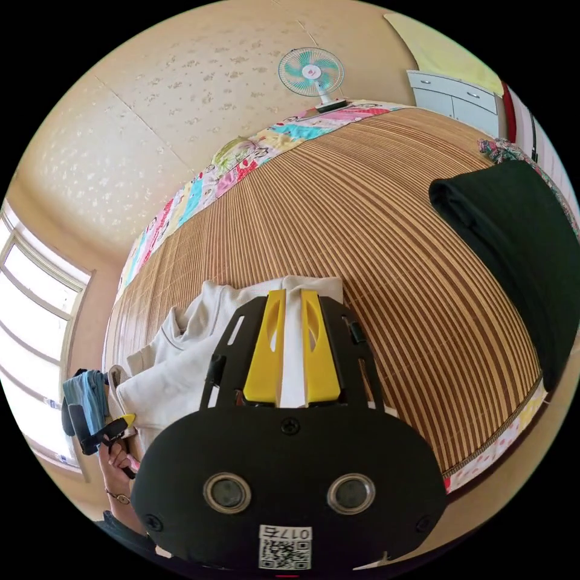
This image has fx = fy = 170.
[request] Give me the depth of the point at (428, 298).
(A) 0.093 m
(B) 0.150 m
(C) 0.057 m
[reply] (B) 0.150 m
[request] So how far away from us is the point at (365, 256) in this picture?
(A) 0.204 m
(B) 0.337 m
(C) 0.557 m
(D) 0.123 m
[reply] (A) 0.204 m
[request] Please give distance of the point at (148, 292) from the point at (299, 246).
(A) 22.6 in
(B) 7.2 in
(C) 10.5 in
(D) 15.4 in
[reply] (A) 22.6 in
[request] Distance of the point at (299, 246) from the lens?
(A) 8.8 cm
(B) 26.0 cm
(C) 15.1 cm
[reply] (B) 26.0 cm
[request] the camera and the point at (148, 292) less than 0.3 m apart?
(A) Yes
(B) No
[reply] (B) No
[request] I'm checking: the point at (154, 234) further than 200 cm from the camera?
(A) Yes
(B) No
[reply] (B) No
